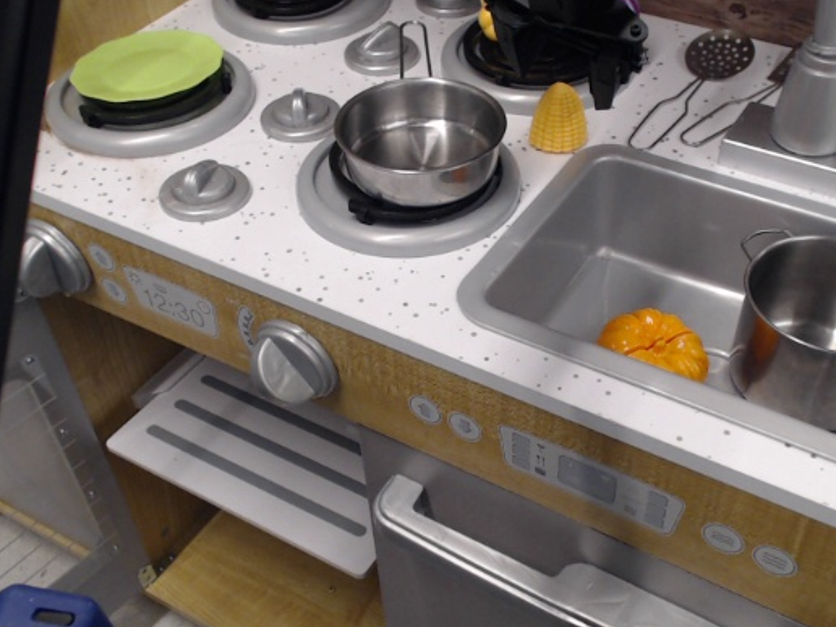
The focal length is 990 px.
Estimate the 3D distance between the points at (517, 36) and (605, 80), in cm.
6.5
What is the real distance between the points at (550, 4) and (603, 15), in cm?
3.0
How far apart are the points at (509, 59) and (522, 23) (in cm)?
2.6
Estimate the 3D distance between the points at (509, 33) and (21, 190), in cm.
41.5
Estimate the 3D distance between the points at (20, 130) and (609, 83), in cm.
40.7
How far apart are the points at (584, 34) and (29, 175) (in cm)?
40.4
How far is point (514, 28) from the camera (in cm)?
56.7
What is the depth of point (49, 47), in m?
0.191
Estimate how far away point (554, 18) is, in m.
0.529
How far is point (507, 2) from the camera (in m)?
0.554
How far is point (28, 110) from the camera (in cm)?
19.0
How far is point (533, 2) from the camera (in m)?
0.528
